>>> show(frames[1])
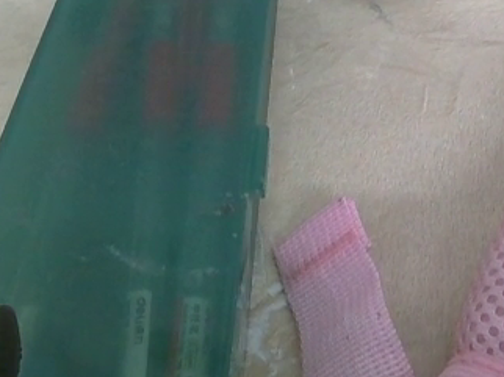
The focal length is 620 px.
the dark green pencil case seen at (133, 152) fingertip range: 8 cm
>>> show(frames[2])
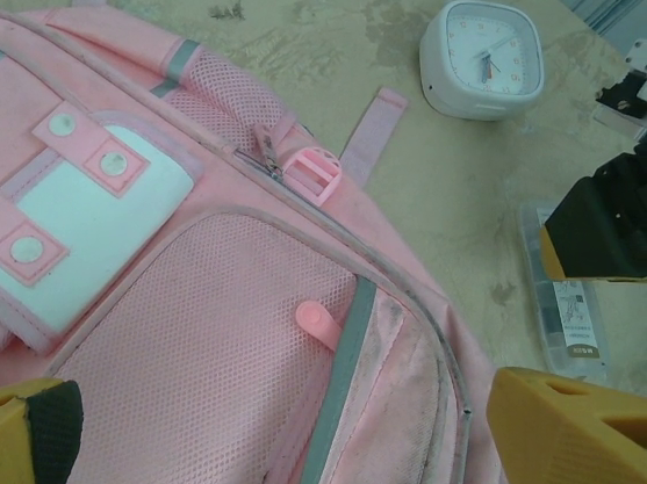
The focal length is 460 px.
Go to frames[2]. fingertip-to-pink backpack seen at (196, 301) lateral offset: left: 4 cm
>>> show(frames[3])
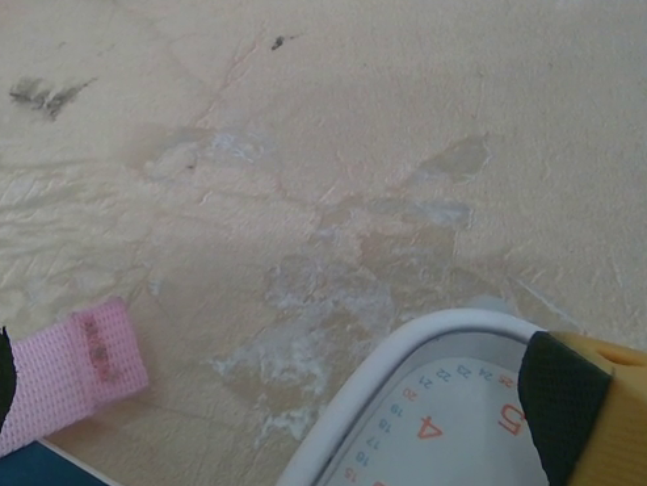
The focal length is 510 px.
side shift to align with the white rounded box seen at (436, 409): right: 4 cm
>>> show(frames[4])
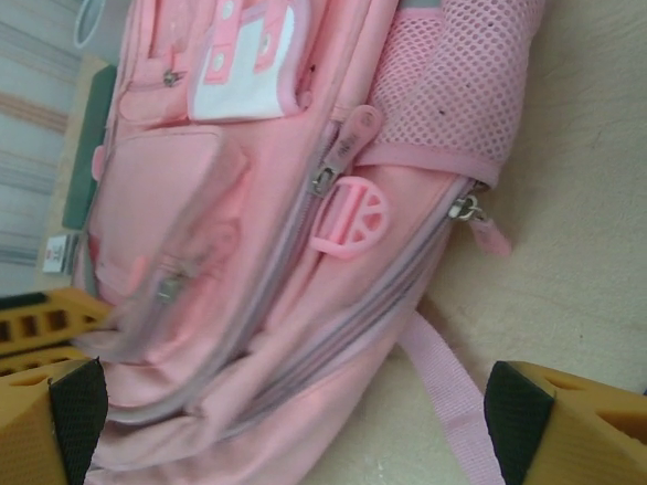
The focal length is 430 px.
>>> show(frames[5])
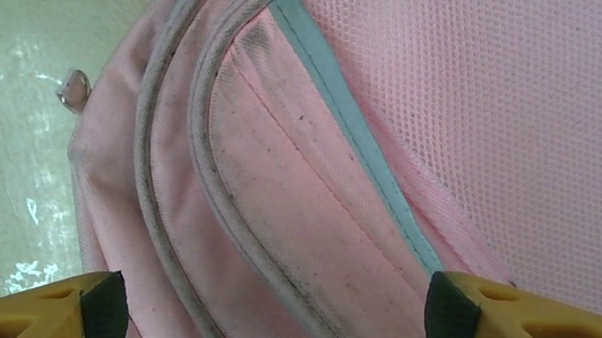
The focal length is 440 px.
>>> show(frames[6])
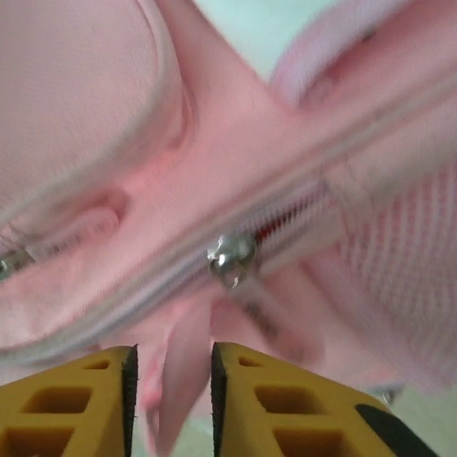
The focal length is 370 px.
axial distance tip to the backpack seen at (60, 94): 8 cm
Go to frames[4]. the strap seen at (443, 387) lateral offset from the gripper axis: right: 6 cm
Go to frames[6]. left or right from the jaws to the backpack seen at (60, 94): left
